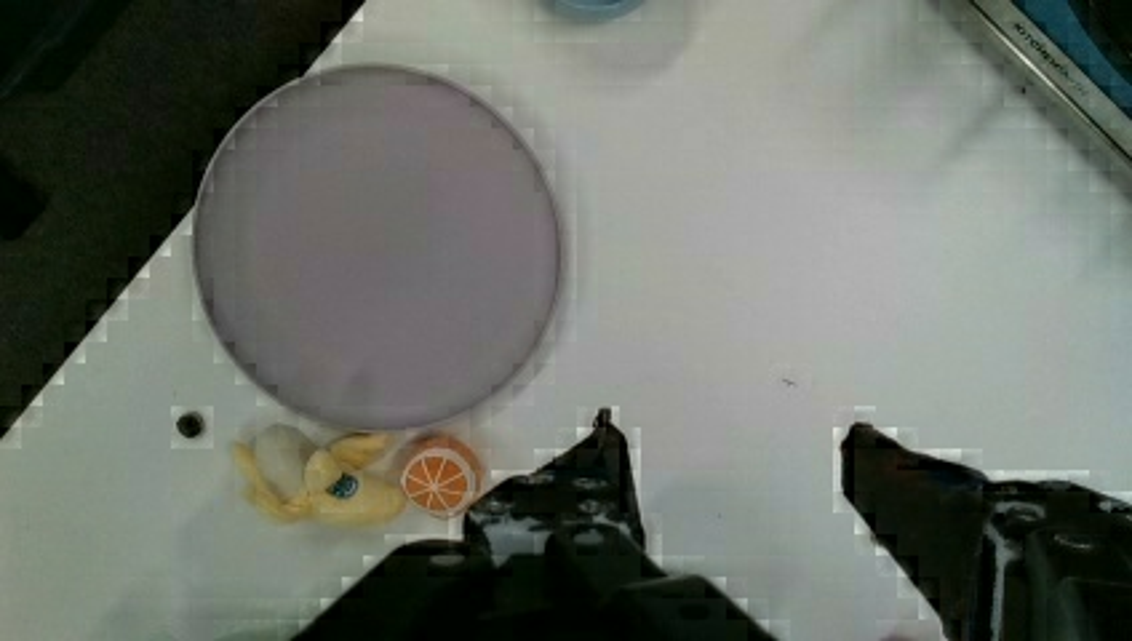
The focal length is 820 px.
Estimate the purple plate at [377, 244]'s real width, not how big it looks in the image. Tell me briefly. 22.8 cm
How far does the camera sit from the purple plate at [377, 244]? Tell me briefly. Somewhere near 53.0 cm.
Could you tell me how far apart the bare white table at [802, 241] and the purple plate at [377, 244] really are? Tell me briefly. About 28.4 cm apart.
